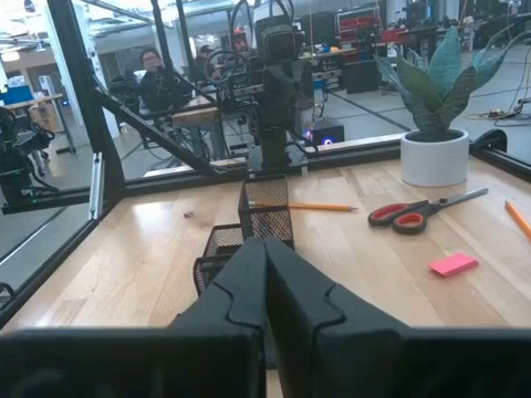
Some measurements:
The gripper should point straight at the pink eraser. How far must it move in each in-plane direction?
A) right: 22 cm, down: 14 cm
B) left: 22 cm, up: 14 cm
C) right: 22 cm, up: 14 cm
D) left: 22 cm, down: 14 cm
A
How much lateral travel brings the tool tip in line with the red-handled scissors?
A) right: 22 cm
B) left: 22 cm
A
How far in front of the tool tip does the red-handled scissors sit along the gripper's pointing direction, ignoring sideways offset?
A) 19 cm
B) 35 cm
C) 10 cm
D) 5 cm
B
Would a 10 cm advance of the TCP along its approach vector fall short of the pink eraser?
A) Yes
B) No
A
